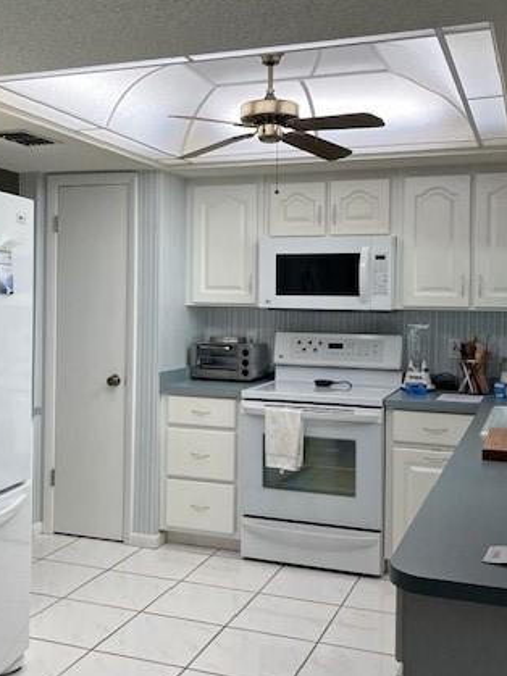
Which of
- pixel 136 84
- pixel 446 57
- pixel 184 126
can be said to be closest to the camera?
pixel 446 57

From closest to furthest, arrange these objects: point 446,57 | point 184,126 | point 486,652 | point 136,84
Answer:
point 486,652, point 446,57, point 136,84, point 184,126

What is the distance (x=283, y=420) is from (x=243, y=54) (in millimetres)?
2085

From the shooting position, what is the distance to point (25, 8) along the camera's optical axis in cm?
201

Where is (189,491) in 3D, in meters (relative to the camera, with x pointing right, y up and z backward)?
(-0.36, -0.86, -4.55)

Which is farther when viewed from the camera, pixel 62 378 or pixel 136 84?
pixel 62 378

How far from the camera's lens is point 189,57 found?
2494 mm

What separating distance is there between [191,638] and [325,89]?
2414mm

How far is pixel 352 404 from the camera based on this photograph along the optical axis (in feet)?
13.7

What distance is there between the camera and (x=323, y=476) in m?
4.25

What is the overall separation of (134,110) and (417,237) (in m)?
1.69

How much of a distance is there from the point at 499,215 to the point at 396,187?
570 millimetres

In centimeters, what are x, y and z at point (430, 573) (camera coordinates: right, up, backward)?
(33, -44, -153)

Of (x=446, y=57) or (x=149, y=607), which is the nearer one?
(x=446, y=57)

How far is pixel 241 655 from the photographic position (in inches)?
127

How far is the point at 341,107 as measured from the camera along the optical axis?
3684 millimetres

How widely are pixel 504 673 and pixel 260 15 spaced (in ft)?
5.33

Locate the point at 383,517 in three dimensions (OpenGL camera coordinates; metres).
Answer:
(0.66, -0.91, -4.14)

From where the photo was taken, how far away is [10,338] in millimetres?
2932

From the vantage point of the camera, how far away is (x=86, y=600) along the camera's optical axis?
12.4 feet

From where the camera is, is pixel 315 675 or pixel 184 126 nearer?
pixel 315 675

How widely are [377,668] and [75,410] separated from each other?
91.7 inches

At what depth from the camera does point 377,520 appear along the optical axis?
4.14 m
